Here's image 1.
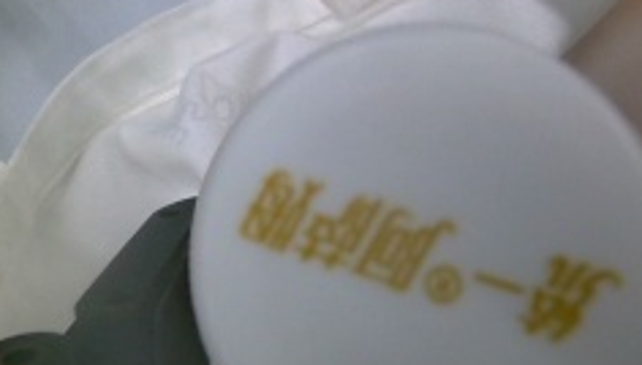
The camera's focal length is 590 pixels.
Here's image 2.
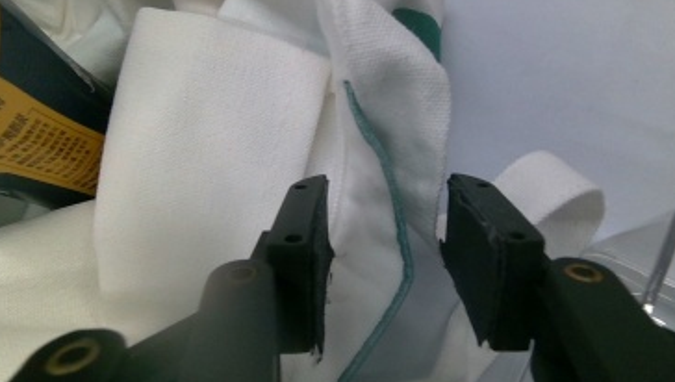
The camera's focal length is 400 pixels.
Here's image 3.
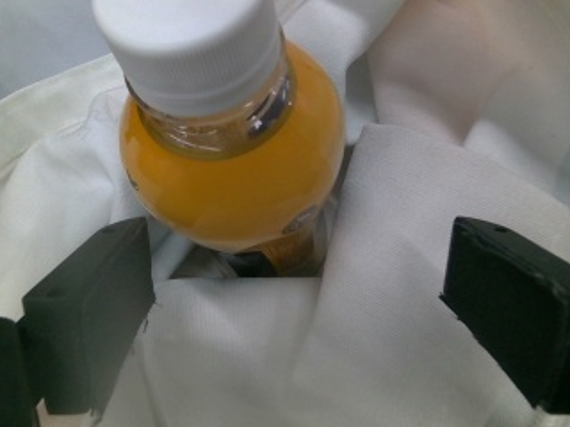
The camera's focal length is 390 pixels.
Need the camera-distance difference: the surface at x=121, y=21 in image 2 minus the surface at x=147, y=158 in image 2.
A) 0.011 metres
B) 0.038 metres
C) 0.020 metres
B
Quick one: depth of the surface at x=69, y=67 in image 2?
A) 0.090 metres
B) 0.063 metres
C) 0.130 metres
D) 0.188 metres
C
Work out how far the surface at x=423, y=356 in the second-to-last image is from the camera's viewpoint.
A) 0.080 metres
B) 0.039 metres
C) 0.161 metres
C
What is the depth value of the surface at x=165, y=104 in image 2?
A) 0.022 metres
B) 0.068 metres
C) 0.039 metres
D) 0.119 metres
D
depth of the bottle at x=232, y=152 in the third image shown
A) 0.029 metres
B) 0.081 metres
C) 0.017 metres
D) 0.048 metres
B
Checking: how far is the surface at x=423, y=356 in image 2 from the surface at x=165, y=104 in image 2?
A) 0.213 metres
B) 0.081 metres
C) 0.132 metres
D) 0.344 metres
C
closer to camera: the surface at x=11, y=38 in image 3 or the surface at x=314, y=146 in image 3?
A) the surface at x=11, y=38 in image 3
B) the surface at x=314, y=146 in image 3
B
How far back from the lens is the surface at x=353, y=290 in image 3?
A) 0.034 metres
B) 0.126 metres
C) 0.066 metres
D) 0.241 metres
B
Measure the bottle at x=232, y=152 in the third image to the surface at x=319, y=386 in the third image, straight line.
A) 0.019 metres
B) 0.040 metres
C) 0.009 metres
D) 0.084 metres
D
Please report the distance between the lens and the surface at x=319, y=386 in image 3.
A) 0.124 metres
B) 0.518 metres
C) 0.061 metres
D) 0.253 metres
A
